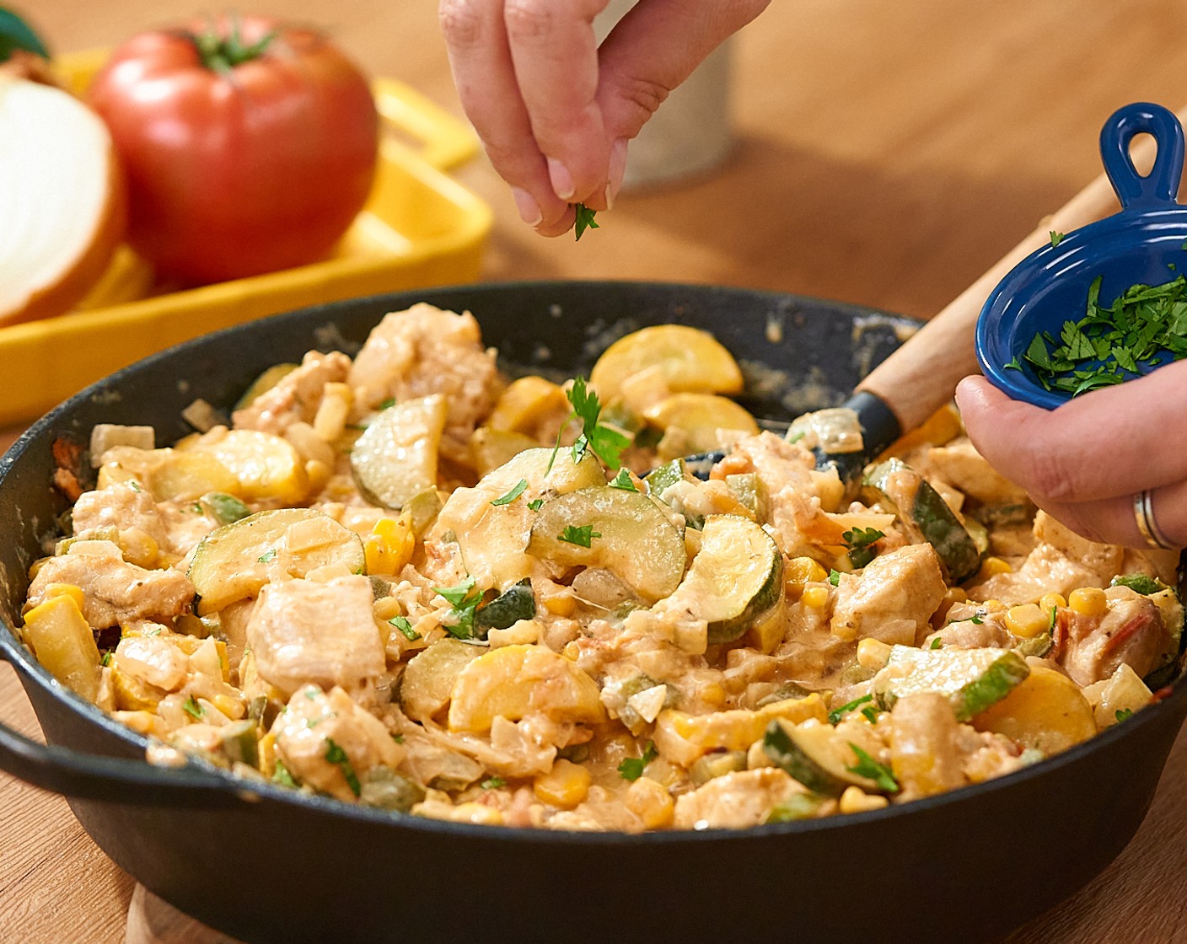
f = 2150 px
[request] The zucchini slice seen at (266, 549) and the red tomato seen at (238, 145): which one is nearer to the camera?
a) the red tomato b) the zucchini slice
[reply] b
[request] If I drew a straight line from the zucchini slice seen at (266, 549) to the tomato stem seen at (228, 48), how long would it be?
a) 54.3 centimeters b) 11.9 centimeters c) 25.5 centimeters
[reply] c
[request] Depth estimate for the chunk of cooked chicken seen at (114, 586), please.
a) 28.3 centimeters b) 10.2 centimeters c) 47.2 centimeters d) 17.0 centimeters
[reply] c
[request] i need the depth for the tomato stem seen at (228, 48)
a) 38.4 centimeters b) 122.1 centimeters c) 68.5 centimeters d) 21.6 centimeters
[reply] c
[request] I want the one farther from the camera, the creamy chicken and vegetable dish seen at (578, 596) or the point at (399, 113).
a) the point at (399, 113) b) the creamy chicken and vegetable dish seen at (578, 596)
[reply] a
